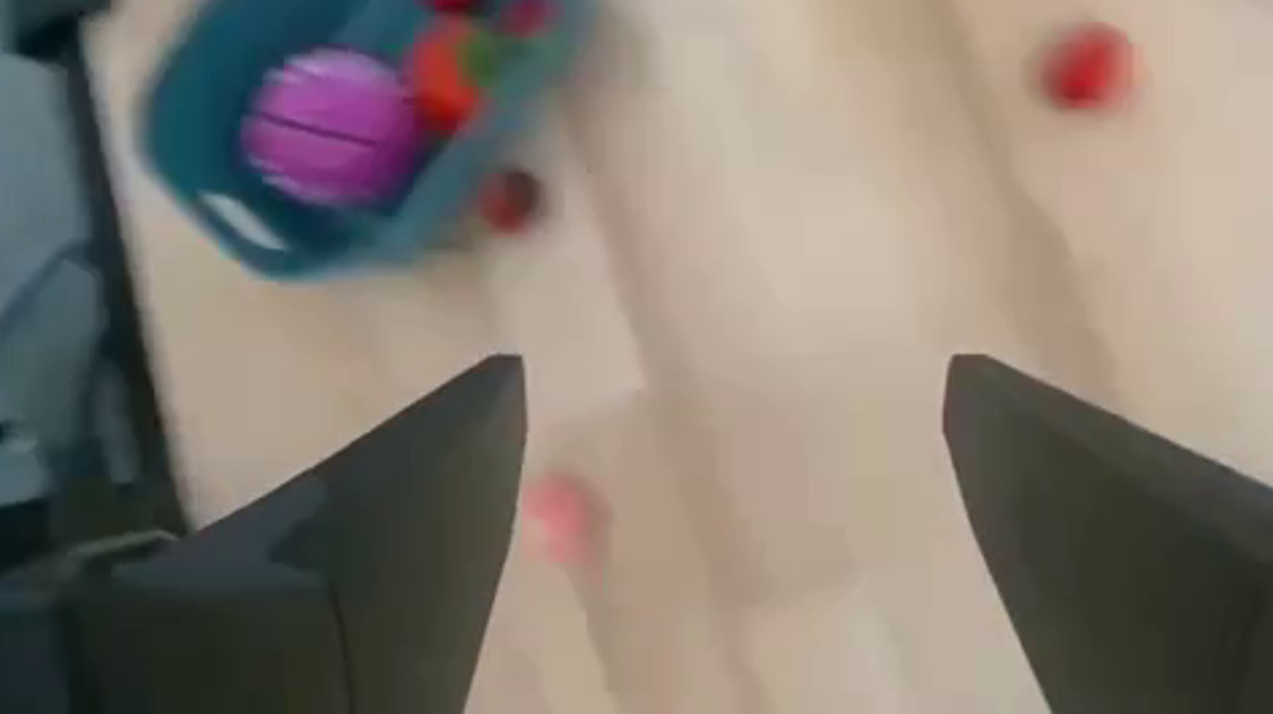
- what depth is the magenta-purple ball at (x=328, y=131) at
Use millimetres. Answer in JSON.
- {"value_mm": 296}
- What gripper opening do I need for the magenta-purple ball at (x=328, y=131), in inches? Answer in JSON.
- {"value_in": 2.2}
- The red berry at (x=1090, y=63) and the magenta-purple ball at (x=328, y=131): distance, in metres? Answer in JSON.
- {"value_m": 0.247}
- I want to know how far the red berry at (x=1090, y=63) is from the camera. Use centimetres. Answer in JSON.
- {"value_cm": 26.7}
